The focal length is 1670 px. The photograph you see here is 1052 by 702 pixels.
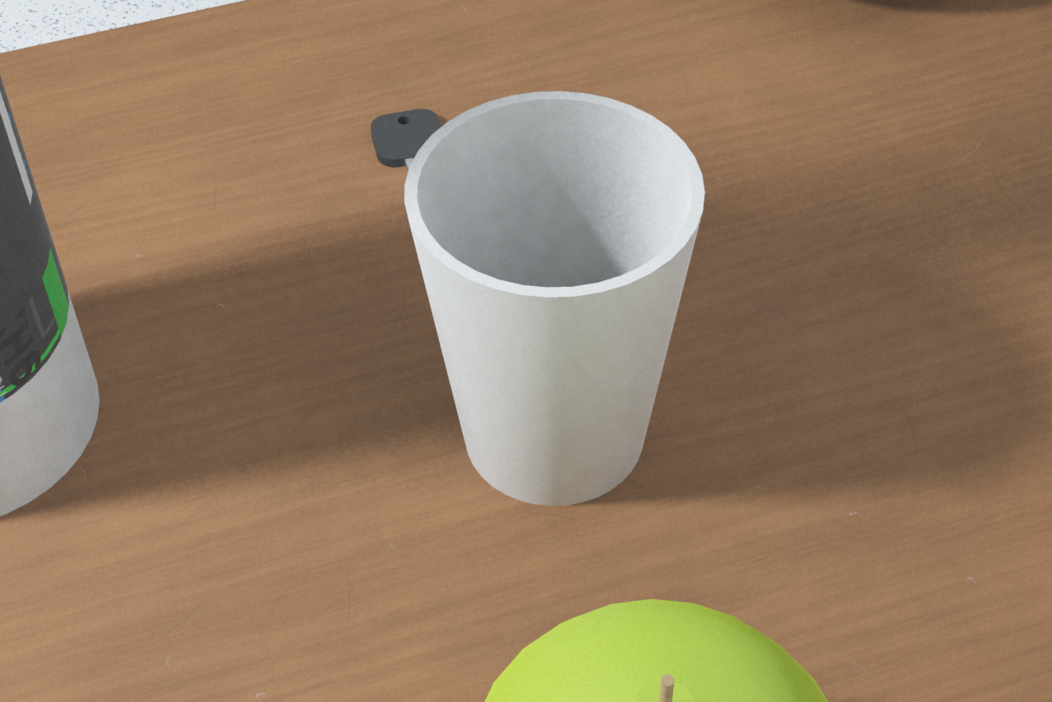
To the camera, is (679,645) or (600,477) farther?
(600,477)

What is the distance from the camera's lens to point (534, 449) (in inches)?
16.71

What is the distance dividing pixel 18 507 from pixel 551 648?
179 mm

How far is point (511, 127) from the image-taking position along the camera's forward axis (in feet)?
1.38

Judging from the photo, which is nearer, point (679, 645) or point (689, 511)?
point (679, 645)

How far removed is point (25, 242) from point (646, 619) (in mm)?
180

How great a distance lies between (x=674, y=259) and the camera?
1.248 feet

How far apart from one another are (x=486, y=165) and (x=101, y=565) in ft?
0.47

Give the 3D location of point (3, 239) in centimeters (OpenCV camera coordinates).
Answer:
(-12.4, -2.6, 39.7)

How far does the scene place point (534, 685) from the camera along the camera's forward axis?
13.11 inches

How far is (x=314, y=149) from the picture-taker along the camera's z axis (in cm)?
54.3

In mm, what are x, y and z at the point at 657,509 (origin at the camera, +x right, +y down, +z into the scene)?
(35, 42, 446)

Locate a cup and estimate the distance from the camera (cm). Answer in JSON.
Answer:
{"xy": [553, 225], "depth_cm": 44.2}

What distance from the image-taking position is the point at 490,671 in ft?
1.36

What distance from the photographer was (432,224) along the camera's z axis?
0.41 metres

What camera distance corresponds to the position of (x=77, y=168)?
0.54m

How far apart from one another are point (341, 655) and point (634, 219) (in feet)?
0.44
